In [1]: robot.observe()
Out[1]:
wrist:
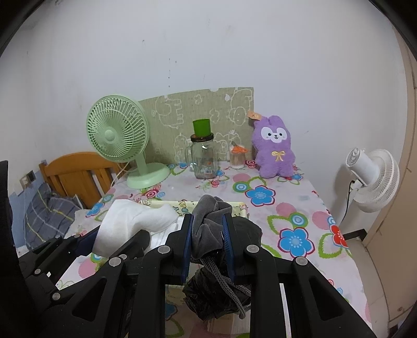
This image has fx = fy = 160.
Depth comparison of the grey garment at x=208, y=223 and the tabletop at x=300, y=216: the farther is the tabletop.
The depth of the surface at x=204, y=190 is 18 in.
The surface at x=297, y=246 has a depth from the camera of 10 in.
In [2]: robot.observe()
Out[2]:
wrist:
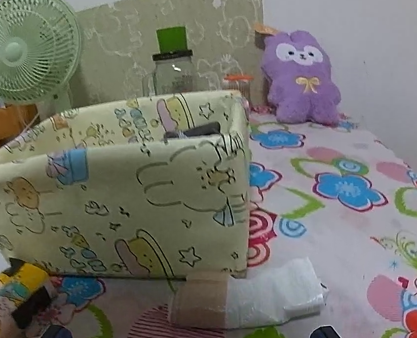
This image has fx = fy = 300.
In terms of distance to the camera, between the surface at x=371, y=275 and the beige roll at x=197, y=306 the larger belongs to the surface at x=371, y=275.
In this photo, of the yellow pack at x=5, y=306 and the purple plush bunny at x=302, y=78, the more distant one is the purple plush bunny.
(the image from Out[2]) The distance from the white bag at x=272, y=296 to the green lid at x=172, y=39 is 18 in.
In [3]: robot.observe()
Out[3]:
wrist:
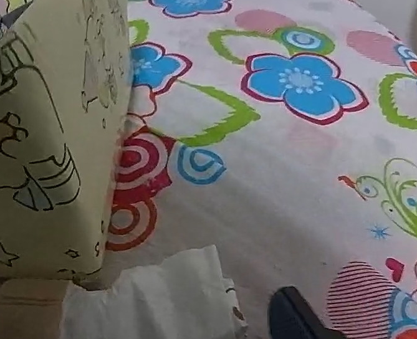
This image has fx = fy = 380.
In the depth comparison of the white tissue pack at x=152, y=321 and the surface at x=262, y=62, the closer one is the white tissue pack at x=152, y=321.
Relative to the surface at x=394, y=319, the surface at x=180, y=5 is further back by 9 in.
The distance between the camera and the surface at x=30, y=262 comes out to 5 in.
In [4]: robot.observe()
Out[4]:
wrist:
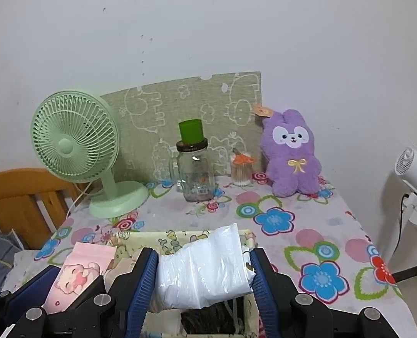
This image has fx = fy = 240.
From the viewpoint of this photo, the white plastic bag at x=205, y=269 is 4 in away.
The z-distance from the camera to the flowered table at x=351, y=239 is 14 in.
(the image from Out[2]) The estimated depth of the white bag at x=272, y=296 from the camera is 6 in.
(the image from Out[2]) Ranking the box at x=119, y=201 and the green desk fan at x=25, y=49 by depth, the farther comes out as the green desk fan.
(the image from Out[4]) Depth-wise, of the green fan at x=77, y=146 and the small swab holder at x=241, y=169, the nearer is the green fan.
